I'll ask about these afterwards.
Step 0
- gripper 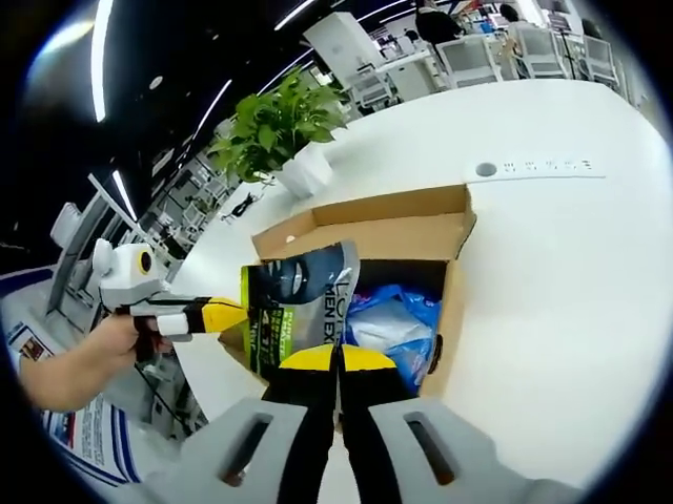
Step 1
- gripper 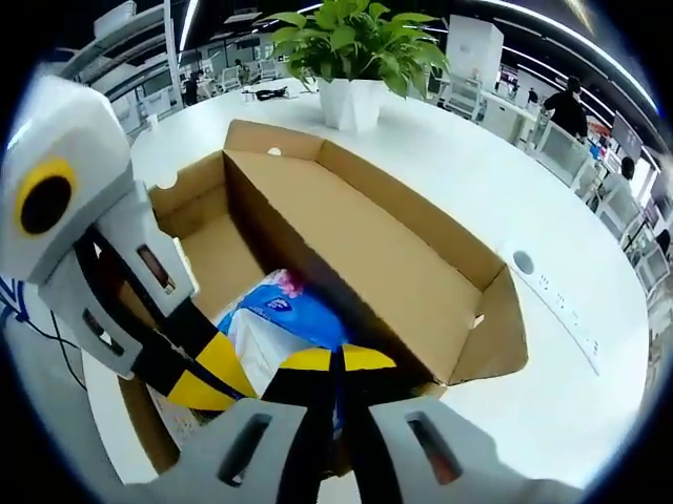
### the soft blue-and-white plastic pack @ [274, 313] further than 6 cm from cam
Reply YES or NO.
YES

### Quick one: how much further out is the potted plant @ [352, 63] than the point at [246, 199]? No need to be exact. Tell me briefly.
The potted plant @ [352, 63] is farther by 11 cm.

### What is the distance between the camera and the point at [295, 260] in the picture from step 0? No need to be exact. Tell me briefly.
It's about 18 cm away.

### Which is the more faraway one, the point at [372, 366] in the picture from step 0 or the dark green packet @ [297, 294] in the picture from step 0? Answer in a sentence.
The dark green packet @ [297, 294] in the picture from step 0 is deeper.

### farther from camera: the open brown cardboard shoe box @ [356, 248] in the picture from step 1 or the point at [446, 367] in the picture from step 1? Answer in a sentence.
I think the open brown cardboard shoe box @ [356, 248] in the picture from step 1.

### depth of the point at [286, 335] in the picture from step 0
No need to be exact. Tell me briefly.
About 16 cm from the camera.

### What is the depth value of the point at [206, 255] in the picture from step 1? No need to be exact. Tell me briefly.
About 23 cm.

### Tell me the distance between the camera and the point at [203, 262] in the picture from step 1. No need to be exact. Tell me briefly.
I'd estimate 22 cm.

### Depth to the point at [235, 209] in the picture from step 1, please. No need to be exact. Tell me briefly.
Close to 27 cm.

